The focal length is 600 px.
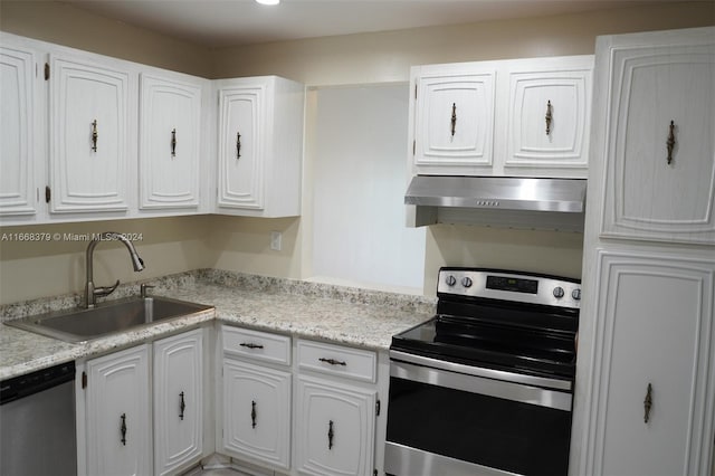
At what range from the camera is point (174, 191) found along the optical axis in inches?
123

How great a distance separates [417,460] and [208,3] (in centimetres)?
226

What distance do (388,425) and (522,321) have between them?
2.57ft

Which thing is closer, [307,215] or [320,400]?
[320,400]

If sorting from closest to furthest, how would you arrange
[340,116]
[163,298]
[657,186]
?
[657,186]
[163,298]
[340,116]

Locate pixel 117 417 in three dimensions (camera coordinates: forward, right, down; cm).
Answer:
(255, -103, 77)

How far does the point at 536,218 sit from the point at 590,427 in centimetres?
99

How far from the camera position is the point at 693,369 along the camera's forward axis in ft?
6.79

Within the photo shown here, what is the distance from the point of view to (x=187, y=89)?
3.14 metres

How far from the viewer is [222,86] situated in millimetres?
3271

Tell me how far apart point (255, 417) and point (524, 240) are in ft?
5.18

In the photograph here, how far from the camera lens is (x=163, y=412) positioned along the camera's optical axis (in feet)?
9.14

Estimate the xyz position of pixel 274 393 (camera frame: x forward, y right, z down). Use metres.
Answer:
(2.88, -0.40, 0.75)

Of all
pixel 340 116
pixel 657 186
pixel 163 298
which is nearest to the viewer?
pixel 657 186

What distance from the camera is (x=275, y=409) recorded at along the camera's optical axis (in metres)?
2.89

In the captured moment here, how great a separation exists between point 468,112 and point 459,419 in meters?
1.32

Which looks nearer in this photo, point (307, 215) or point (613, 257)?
point (613, 257)

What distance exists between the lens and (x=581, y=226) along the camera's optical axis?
271 cm

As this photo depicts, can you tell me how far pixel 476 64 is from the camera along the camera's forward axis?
262 centimetres

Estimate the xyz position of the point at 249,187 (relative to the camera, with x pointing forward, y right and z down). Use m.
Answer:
(3.25, -0.59, -0.28)

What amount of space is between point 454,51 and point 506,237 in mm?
964

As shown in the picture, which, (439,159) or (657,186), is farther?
(439,159)

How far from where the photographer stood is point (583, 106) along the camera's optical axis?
2424mm
